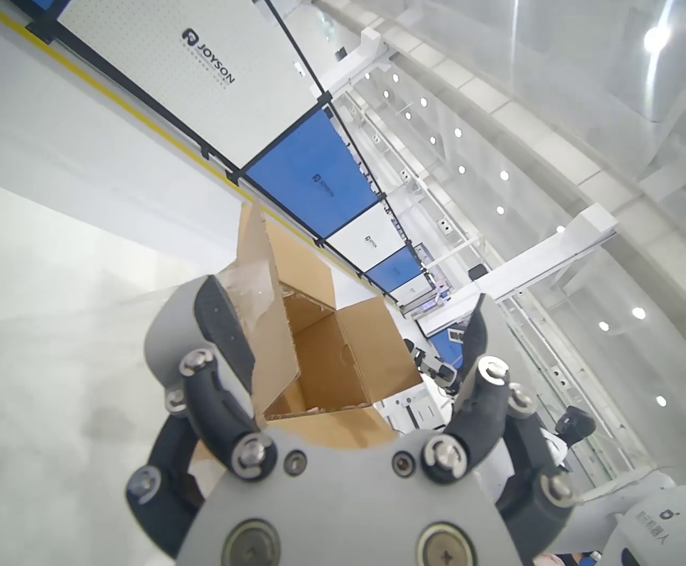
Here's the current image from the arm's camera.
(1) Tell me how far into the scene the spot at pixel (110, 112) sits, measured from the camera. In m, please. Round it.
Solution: 1.5 m
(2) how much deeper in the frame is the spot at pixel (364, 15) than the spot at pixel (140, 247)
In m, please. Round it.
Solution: 6.1 m
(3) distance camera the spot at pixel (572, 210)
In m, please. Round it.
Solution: 4.6 m
